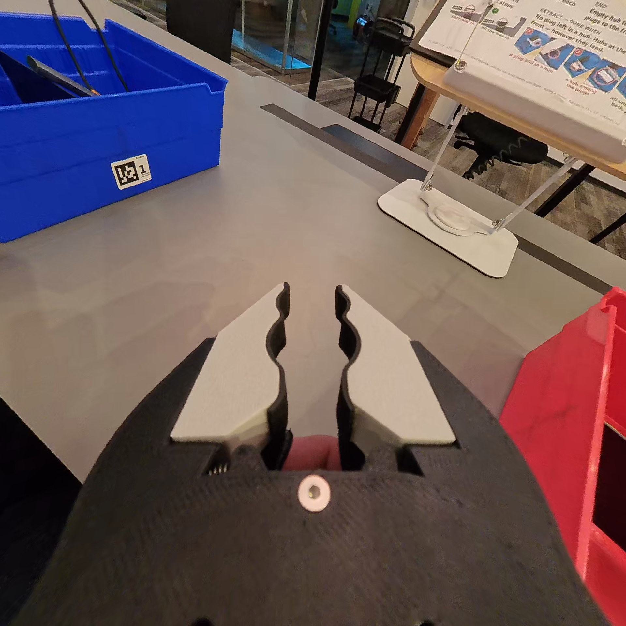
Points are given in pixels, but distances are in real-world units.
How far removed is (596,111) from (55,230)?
0.566m

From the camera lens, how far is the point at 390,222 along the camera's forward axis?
40.8cm

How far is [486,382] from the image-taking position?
26.8 cm

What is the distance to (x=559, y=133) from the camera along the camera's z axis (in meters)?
0.287

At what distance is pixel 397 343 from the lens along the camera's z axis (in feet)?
0.305

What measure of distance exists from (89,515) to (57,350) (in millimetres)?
210

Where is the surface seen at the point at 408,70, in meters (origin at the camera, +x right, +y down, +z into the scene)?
(1.158, -2.939, 3.189)

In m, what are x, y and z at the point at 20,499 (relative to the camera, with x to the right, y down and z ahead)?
(-0.215, 0.137, 0.193)

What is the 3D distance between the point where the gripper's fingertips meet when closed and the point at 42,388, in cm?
20.0

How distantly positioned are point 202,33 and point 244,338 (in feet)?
4.386

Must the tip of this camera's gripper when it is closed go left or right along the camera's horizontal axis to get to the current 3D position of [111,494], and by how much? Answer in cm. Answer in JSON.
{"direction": "left", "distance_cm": 4.1}

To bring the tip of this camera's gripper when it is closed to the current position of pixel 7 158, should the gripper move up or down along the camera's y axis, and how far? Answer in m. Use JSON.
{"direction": "up", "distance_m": 0.105}

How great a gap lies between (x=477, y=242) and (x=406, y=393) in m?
0.442

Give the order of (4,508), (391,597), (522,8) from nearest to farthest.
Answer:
(391,597) → (4,508) → (522,8)

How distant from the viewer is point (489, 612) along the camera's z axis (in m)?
0.037

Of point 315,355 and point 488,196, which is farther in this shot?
point 488,196

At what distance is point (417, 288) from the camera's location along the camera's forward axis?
1.084 feet

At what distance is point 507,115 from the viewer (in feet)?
1.000

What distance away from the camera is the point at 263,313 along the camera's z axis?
10.7 cm

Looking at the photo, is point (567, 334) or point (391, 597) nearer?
point (391, 597)

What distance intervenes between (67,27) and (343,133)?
45.2cm

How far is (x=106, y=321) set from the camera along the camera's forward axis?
0.218 metres

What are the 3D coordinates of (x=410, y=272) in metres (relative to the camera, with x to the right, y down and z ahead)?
(0.129, -0.053, 0.347)

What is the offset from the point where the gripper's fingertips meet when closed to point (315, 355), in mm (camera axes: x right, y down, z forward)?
(2, 54, 91)

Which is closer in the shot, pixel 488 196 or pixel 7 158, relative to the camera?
pixel 7 158

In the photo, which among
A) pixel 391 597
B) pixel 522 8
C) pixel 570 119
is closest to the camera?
pixel 391 597

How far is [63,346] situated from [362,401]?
240 millimetres
